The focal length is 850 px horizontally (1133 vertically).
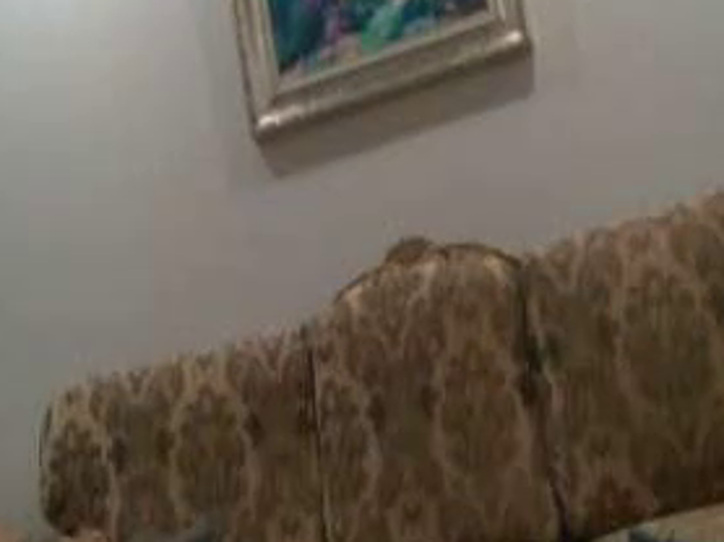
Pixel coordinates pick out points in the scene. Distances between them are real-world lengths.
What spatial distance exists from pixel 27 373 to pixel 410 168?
4.023 feet

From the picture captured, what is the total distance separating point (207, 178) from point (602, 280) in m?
1.14

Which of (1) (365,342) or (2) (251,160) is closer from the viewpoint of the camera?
(1) (365,342)

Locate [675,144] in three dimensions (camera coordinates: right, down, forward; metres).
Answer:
(0.818, -0.248, 2.202)

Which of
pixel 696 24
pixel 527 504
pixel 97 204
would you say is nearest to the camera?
pixel 527 504

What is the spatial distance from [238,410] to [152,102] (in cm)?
79.3

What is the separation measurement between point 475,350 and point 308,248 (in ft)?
1.98

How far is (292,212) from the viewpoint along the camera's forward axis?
239.0cm

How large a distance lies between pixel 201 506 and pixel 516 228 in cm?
97.9

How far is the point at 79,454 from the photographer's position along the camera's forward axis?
7.026ft

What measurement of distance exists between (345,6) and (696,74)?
0.95 metres

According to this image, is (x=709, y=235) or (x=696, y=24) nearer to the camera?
(x=709, y=235)

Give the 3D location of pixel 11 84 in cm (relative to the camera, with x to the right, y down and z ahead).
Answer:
(-105.5, -42.1, 255.4)

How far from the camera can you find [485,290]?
2013mm

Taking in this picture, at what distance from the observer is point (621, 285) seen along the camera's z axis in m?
1.91

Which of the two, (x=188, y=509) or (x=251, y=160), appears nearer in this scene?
(x=188, y=509)

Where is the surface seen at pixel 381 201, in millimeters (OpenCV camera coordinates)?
(53, -143, 2346)

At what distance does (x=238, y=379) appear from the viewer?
2104 mm

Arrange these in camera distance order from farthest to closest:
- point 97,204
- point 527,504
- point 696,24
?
point 97,204, point 696,24, point 527,504

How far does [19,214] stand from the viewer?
8.333 feet

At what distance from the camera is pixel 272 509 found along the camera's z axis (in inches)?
79.31

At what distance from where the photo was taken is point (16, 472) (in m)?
2.52

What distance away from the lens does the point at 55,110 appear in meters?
2.52
